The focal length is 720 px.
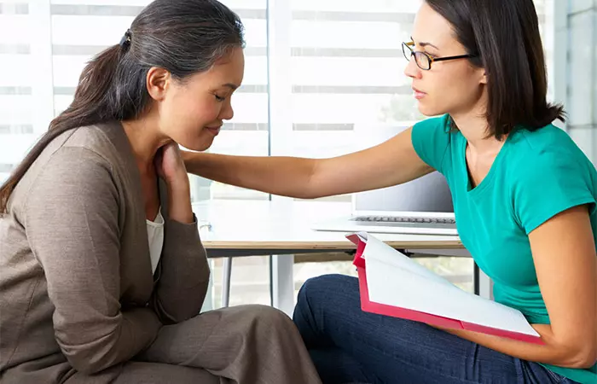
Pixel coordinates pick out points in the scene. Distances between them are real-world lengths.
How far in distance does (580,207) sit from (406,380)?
1.42ft

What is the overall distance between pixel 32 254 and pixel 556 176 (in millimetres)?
821

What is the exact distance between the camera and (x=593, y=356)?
1124 millimetres

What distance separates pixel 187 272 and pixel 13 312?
0.34m

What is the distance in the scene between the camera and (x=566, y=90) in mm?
3299

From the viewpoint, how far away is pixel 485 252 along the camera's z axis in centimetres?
125

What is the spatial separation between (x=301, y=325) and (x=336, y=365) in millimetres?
119

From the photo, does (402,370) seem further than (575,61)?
No

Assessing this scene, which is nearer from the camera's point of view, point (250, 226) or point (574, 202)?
point (574, 202)

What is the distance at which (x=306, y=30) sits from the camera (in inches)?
123

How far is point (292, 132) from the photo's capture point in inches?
124

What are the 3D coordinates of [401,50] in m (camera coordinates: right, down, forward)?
(0.46, -0.63, 3.18)

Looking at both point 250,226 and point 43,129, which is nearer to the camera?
point 250,226

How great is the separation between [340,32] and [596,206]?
2.16 metres

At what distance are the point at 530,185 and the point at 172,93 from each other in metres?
0.63

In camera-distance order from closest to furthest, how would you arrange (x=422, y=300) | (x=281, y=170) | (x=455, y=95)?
1. (x=422, y=300)
2. (x=455, y=95)
3. (x=281, y=170)

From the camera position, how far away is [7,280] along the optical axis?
111 cm

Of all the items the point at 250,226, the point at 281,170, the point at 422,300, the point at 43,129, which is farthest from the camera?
the point at 43,129

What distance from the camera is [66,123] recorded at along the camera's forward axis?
1.22 metres

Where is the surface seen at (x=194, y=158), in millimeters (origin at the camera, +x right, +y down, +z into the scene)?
(-227, -74, 1570)

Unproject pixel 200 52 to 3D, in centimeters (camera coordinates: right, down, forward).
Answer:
(-17, -24, 125)

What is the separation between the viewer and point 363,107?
10.5ft

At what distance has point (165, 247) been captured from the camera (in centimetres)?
135
